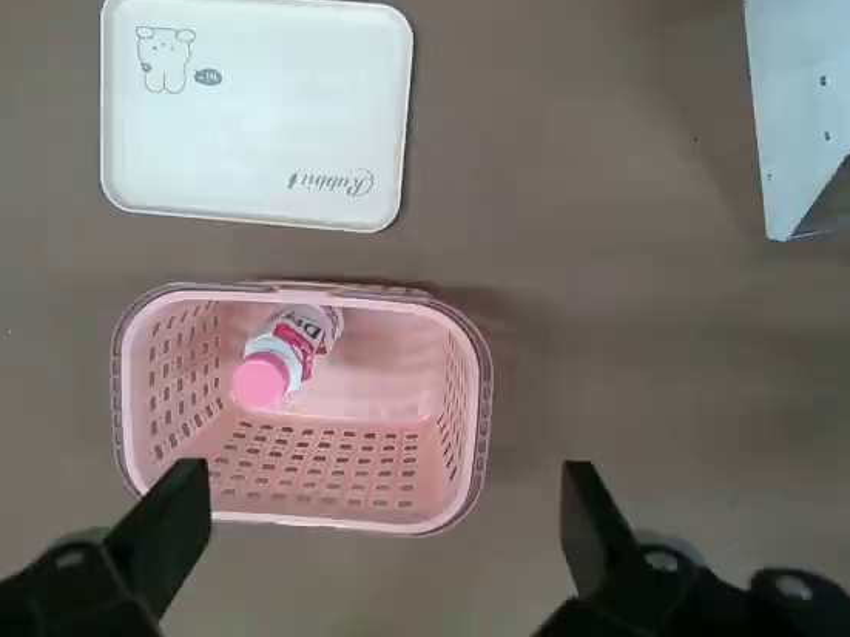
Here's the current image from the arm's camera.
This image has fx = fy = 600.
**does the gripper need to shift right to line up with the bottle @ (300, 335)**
No

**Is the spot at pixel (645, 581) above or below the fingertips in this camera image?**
Below

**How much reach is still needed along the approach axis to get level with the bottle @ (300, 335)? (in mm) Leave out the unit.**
333

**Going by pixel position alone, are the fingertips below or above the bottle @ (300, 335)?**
Below

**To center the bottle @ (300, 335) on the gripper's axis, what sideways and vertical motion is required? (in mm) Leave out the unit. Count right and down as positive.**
(-97, 41)

